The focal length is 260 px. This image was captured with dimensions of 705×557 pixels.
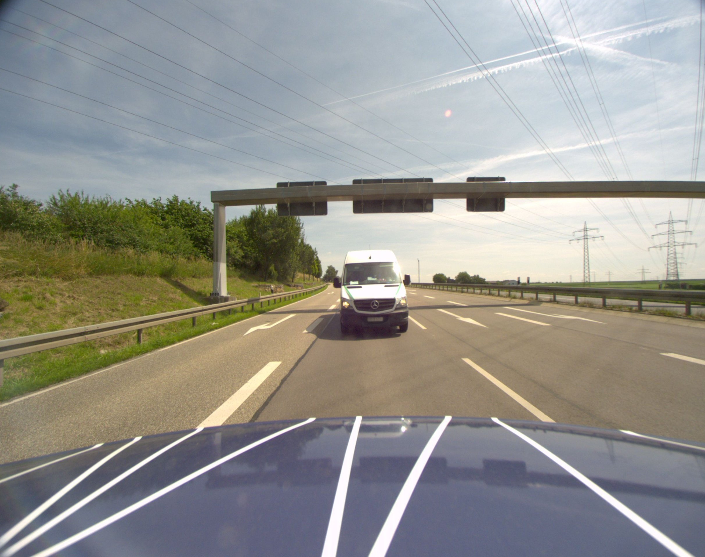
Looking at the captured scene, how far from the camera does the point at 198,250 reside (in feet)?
69.1

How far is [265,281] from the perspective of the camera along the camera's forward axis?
28129 mm

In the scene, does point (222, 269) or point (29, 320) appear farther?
point (222, 269)

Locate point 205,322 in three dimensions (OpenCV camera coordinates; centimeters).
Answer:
(-648, 196, 1185)

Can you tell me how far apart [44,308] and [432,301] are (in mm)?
17402

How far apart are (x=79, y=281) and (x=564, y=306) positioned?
19.7 m

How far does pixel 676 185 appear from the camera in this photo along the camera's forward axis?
535 inches

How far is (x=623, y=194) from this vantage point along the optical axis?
45.3ft

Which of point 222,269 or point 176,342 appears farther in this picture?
point 222,269

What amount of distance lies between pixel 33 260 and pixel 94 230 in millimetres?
4122

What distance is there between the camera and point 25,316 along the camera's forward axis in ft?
24.0

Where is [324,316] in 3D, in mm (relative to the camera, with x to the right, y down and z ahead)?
(-1275, 1799, 12394)

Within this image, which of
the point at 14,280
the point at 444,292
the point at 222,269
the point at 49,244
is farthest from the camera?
the point at 444,292

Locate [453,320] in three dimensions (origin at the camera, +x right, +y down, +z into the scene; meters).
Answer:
(3.89, 1.61, 9.92)

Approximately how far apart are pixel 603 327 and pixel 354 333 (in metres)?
7.44

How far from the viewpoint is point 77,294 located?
922 cm

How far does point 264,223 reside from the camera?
86.0 ft

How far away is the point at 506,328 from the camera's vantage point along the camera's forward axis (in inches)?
319

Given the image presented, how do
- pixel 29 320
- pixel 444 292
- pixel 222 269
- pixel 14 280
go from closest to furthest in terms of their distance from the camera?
1. pixel 29 320
2. pixel 14 280
3. pixel 222 269
4. pixel 444 292

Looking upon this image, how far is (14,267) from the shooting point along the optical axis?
8.46m

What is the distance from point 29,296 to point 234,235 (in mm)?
18132

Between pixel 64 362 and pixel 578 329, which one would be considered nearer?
pixel 64 362

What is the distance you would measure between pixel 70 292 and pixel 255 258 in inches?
818
